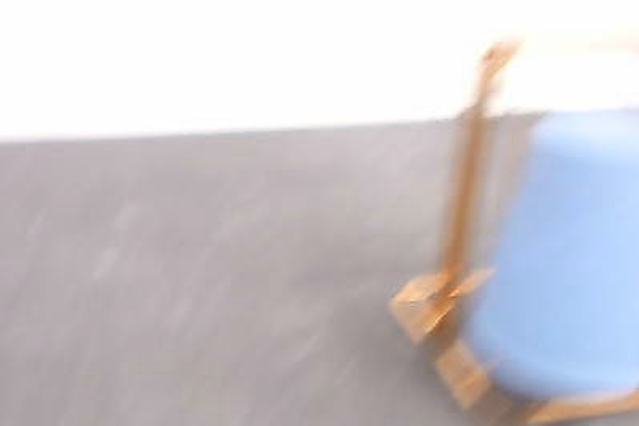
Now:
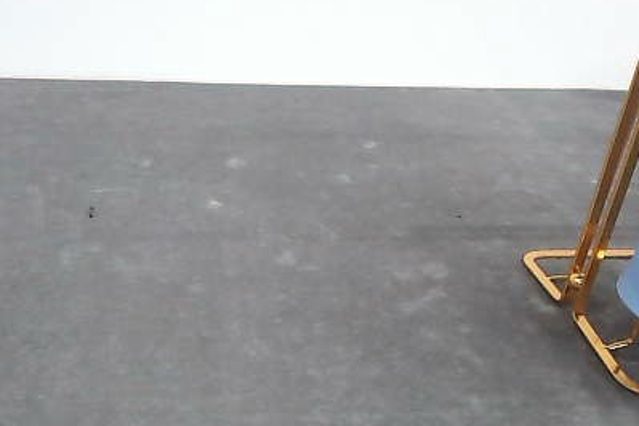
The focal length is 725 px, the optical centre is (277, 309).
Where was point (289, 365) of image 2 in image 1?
out of view
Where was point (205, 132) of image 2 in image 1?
[89, 190]
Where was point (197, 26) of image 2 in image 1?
[73, 84]
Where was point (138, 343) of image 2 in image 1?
[34, 419]
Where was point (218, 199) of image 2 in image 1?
[106, 260]
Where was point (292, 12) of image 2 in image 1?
[165, 66]
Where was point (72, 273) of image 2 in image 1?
out of view
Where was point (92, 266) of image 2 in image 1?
out of view
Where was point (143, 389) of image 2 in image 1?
out of view
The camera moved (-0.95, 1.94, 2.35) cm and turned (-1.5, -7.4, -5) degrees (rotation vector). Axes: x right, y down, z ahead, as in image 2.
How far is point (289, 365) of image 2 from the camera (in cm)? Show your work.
In image 1: out of view, so can't triangulate
Depth ≈ 33.6 cm
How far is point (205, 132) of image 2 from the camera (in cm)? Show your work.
In image 1: (89, 190)
Lens distortion: small
Without the rotation = (89, 190) rotated by (1.5, 7.4, 5) degrees = (197, 162)
Disparity in y = 162 - 132 = 30 px
Pixels from centre = 162 - 309 = -147 px
Depth = (focal length × move down - pixels from centre × move ahead) / disparity = (725 × 1.94 - (-147) × 2.35) / 30 = (1406.5 - (-345.45)) / 30 = 1751.95 / 30 = 58.4 cm
